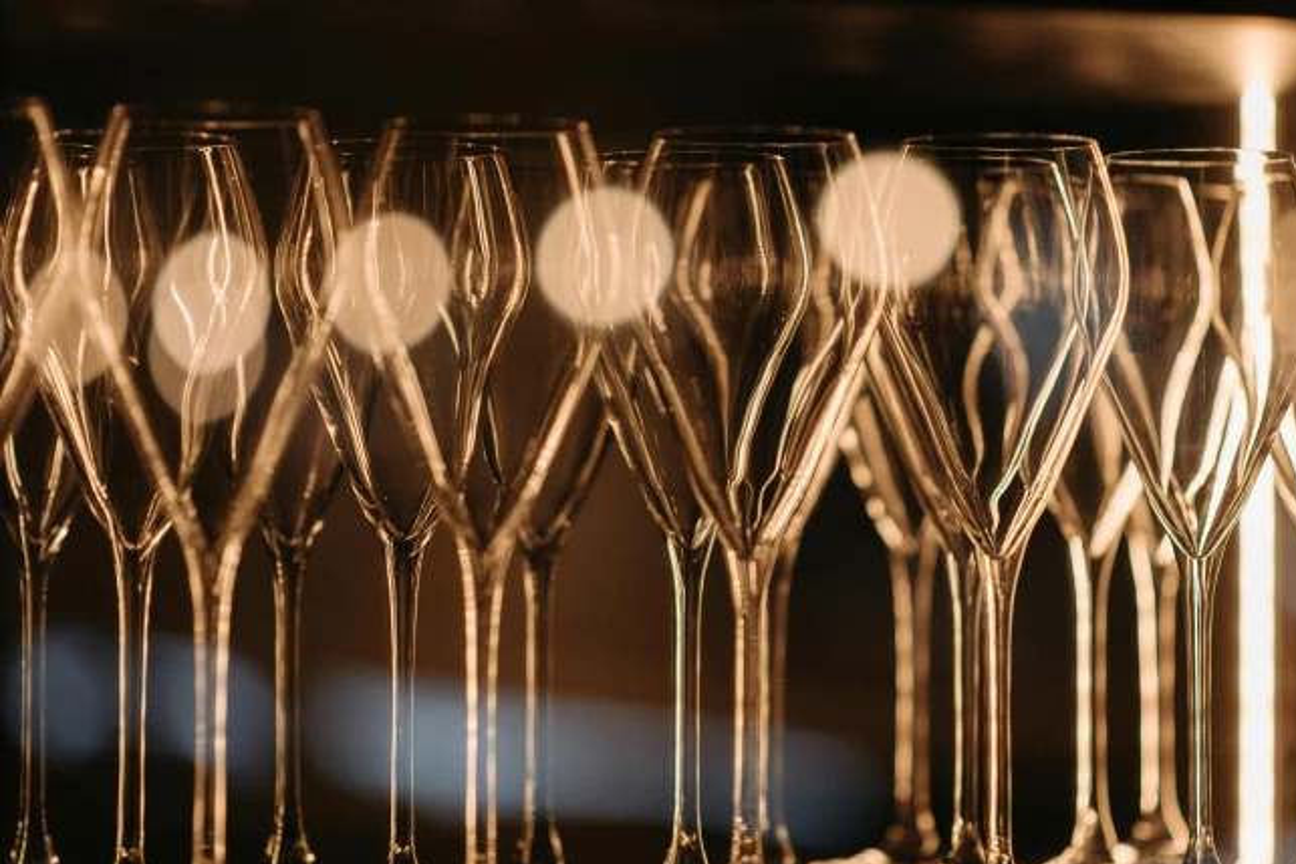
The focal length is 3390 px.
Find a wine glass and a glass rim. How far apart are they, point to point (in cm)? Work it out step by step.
Wine glass: pixel (202, 403), depth ~ 94.0 cm
Glass rim: pixel (754, 135), depth ~ 97.5 cm
Gap across the image ~ 17.2 cm
Depth gap = 97.5 - 94.0 = 3.5 cm
Straight-line distance = sqrt(gap across the image**2 + depth gap**2) = sqrt(17.2**2 + 3.5**2) = 17.6 cm
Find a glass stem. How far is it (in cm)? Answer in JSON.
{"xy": [210, 742], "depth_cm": 91.1}
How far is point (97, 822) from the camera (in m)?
1.169
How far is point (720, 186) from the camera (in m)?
0.966
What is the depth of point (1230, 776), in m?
1.259
